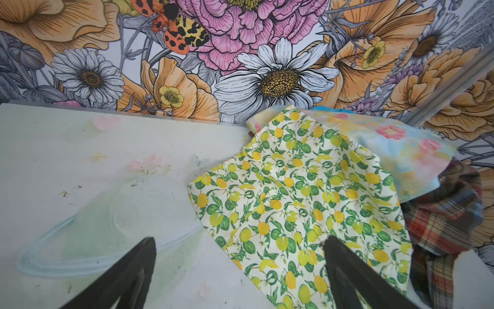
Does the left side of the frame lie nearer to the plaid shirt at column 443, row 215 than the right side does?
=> No
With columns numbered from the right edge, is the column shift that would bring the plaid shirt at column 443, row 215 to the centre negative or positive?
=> Positive
